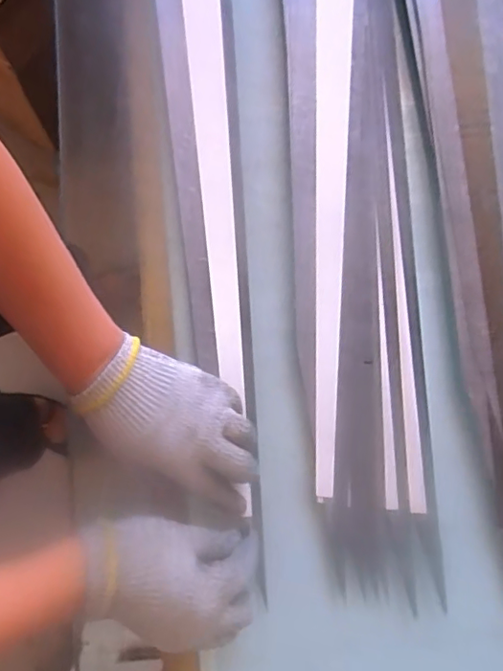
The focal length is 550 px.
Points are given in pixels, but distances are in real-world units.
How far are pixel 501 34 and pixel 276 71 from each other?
233 mm

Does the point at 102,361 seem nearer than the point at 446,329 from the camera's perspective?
Yes

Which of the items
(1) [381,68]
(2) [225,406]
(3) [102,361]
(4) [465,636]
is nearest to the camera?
(3) [102,361]

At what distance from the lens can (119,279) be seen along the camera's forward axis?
48.7 cm

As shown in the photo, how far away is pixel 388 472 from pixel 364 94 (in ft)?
1.137

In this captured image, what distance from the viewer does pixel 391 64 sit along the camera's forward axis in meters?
0.519

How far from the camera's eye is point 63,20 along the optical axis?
525mm

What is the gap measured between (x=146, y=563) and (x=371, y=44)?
19.36 inches

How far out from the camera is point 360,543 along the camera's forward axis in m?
0.474

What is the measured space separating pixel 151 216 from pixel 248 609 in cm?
32.6

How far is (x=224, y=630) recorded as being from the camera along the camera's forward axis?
1.295 feet

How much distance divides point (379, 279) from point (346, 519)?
0.682 feet

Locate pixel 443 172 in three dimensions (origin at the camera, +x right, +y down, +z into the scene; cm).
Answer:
(17.7, -15.4, 52.5)

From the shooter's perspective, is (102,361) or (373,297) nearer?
(102,361)

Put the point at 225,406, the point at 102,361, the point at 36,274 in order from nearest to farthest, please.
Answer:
the point at 36,274 → the point at 102,361 → the point at 225,406

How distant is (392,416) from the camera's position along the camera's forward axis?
1.614 ft

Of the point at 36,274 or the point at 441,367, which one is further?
the point at 441,367

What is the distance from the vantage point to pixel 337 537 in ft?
1.562

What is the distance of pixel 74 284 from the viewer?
1.175 feet

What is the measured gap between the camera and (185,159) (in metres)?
0.503

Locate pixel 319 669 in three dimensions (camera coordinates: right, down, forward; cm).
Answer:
(5.1, 26.1, 46.2)

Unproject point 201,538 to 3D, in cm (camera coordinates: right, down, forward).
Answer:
(-3.7, 14.5, 40.7)

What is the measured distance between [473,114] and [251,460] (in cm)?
39.2
